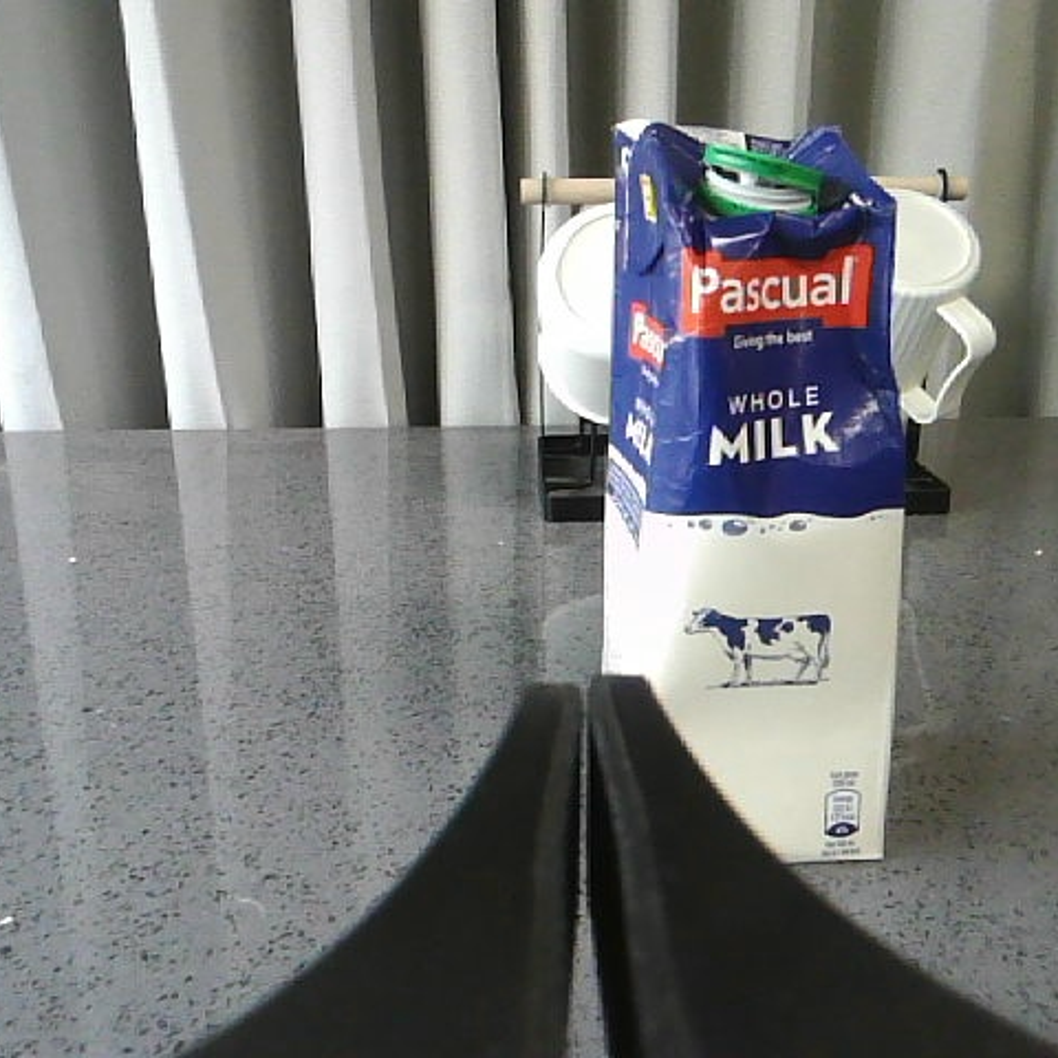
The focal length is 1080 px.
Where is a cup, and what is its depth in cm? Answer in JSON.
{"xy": [940, 247], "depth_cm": 53.4}
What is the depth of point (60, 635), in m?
0.451
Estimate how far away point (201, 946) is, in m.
0.282
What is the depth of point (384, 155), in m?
0.724
